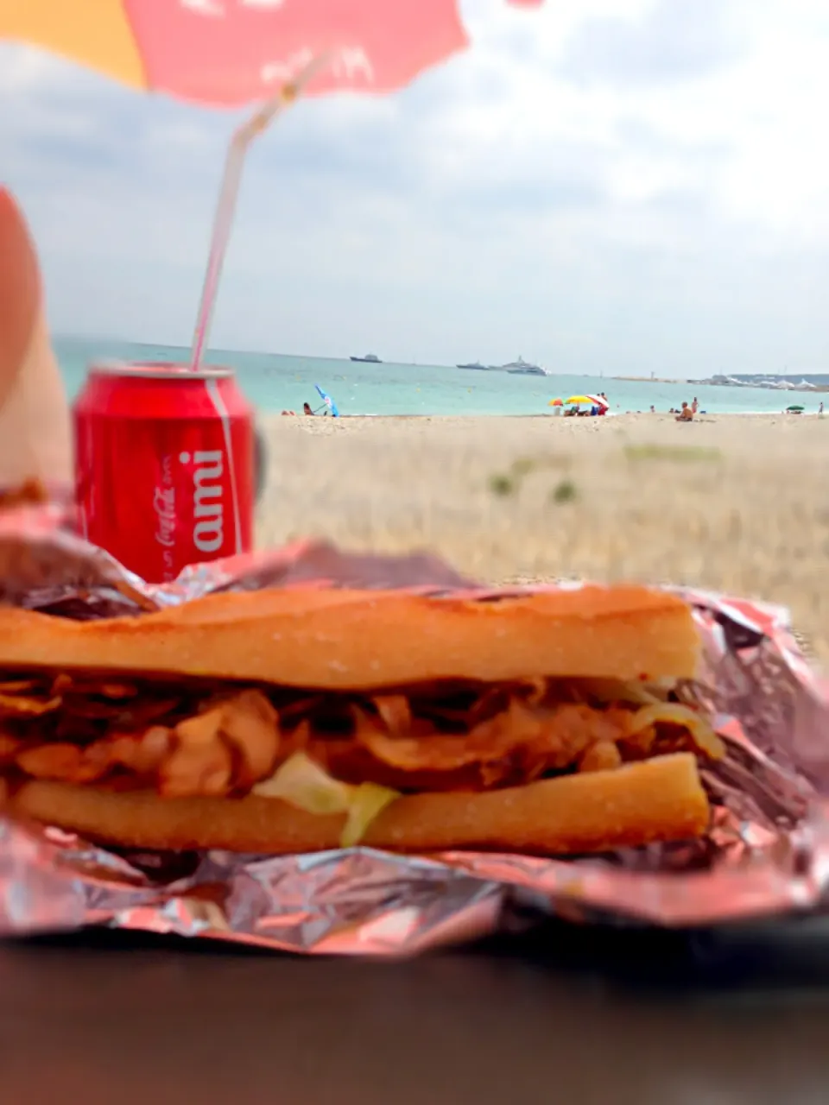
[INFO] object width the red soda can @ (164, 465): 6.6 cm.
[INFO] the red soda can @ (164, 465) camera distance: 48.2 cm.
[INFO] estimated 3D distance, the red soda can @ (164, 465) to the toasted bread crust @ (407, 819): 16.1 cm.
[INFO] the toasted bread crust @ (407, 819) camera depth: 40.2 cm.
